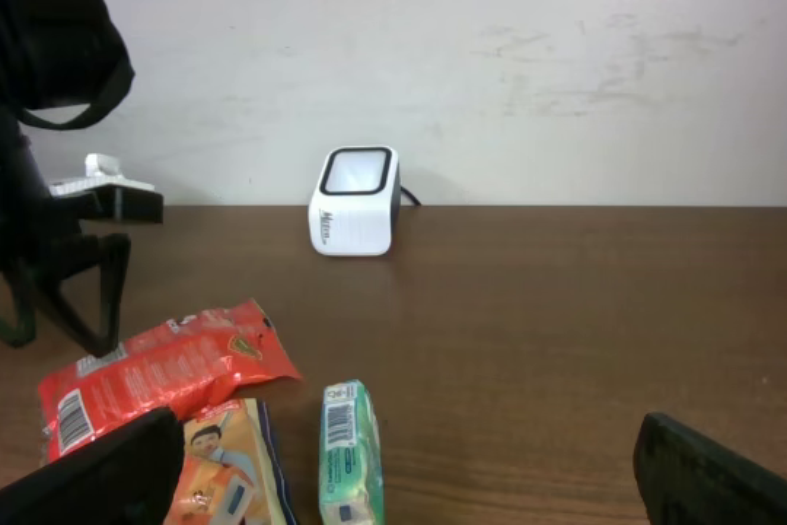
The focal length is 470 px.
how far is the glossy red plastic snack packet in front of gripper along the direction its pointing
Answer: 19.2 cm
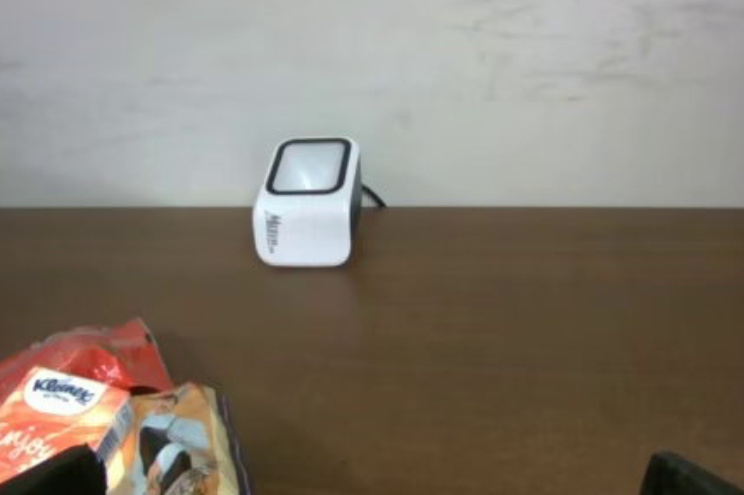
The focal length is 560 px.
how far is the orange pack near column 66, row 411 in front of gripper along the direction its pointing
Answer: 13.7 cm
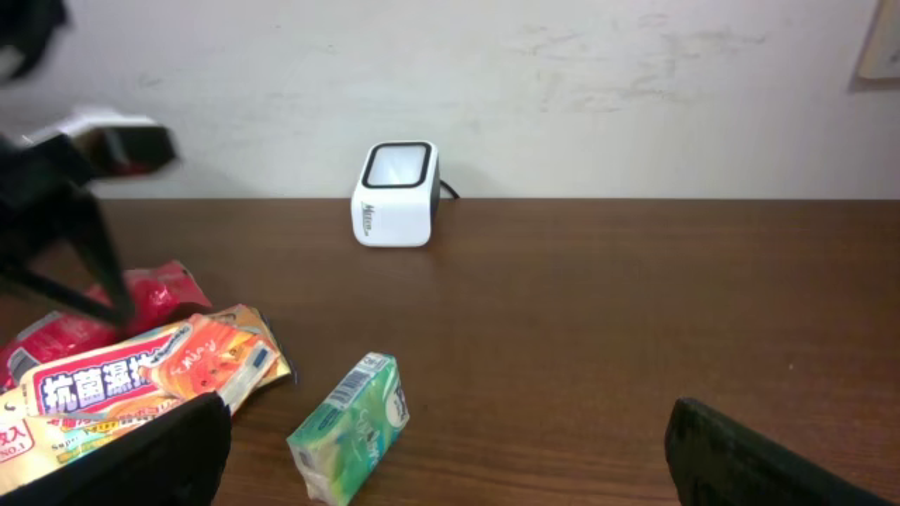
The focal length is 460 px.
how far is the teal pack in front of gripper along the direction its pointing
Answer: 10.9 cm
